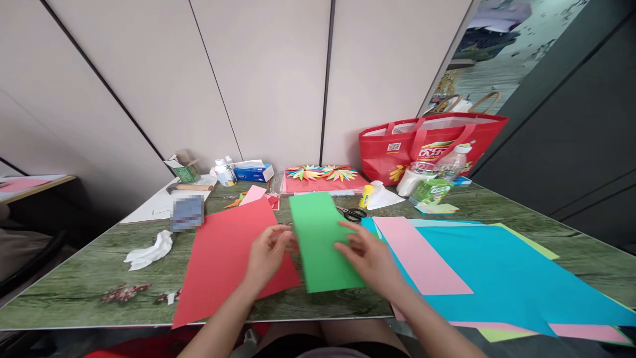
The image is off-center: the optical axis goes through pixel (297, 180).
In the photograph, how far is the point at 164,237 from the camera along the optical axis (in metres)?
0.373

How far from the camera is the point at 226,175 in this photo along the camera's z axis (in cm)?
58.5

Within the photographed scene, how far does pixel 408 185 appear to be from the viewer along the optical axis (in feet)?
1.619

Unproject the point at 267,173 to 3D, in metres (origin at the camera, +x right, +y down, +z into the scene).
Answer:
(-0.120, -0.038, 0.636)

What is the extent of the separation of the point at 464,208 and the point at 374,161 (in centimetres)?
31.5

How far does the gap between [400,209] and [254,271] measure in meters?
0.456

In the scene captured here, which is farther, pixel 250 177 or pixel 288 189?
pixel 250 177

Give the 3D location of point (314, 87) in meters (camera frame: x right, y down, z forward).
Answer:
(0.064, -0.470, 0.599)

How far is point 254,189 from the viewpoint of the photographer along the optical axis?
0.512 meters

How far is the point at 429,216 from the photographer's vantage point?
0.447m

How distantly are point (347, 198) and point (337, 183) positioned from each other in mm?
92

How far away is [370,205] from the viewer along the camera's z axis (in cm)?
49.5

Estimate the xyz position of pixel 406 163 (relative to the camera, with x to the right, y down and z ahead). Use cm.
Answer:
(37.9, -7.9, 54.7)

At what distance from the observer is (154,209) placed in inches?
19.61

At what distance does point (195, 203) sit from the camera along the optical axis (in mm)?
507

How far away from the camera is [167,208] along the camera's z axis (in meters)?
0.500

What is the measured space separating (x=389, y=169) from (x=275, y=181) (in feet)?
1.388

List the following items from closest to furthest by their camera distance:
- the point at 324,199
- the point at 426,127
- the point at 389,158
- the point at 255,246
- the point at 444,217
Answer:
the point at 255,246 → the point at 324,199 → the point at 444,217 → the point at 389,158 → the point at 426,127

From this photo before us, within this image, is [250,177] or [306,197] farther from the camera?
[250,177]

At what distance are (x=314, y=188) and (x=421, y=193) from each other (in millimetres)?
319

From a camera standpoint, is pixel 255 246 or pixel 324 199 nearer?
pixel 255 246

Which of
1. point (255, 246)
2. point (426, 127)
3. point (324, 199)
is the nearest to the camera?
point (255, 246)

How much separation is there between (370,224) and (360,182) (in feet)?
0.741
